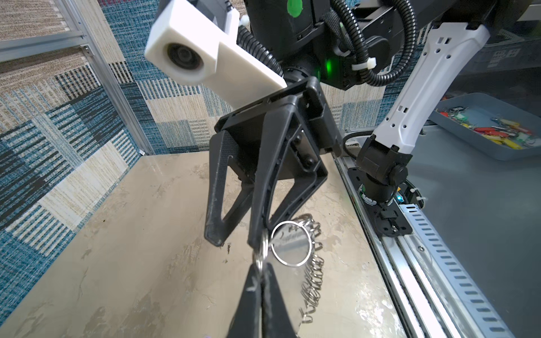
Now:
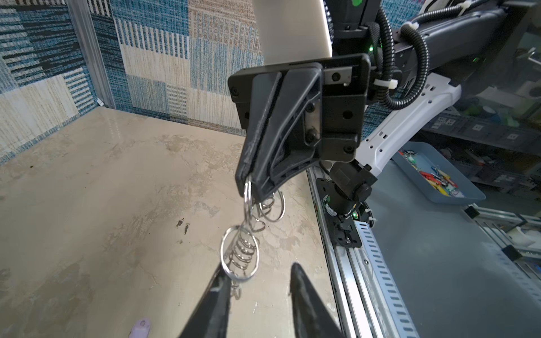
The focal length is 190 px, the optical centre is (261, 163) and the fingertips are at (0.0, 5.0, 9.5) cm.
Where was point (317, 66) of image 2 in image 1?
[290, 102]
